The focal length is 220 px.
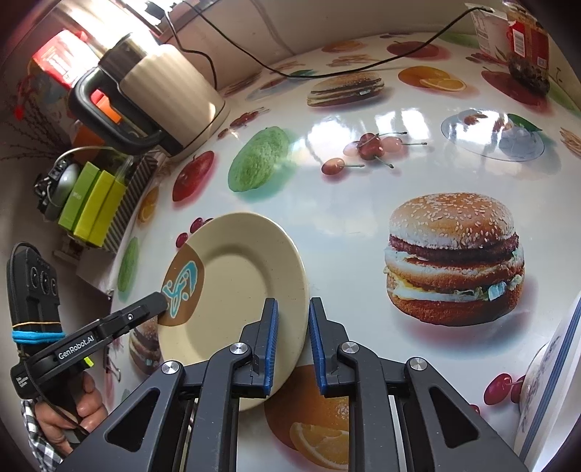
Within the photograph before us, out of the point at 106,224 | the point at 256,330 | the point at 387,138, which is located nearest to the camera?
the point at 256,330

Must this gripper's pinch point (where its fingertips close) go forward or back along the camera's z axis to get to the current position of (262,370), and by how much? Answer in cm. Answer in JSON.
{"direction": "back", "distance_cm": 5.9}

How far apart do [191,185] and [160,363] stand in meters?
0.22

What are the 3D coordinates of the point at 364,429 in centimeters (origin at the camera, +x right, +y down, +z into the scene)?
(1.9, 4.6, 4.0)

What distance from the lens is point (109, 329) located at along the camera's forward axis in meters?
0.11

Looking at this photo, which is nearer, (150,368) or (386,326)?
(386,326)

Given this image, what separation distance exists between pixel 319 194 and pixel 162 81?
0.906 ft

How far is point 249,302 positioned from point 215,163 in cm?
18.9

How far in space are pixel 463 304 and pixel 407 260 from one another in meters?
0.04

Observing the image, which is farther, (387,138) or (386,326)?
(387,138)

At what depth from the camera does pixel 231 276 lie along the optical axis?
6.33 inches

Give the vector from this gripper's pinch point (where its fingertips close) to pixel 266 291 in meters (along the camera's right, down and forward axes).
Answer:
(-0.016, -0.008, 0.011)

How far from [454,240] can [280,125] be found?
206 millimetres

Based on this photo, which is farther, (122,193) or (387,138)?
(122,193)

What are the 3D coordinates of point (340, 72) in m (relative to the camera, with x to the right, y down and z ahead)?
(0.066, -0.231, 0.225)

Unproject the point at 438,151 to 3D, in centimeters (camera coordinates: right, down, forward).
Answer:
(10.9, -7.0, 12.8)

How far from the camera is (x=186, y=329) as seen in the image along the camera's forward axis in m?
0.16

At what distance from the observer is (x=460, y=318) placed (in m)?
0.09

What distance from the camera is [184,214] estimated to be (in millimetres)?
243

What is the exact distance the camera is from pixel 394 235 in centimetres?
12.4

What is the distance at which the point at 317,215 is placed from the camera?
0.510ft

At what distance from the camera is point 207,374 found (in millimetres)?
62

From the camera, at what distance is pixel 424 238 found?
11.5cm

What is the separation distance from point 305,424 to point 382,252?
0.380 feet

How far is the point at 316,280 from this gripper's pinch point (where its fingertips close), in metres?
0.02

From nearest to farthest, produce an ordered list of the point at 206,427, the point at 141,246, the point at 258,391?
the point at 206,427
the point at 258,391
the point at 141,246

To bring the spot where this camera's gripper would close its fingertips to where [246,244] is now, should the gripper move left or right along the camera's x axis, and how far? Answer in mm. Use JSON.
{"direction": "left", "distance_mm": 33}
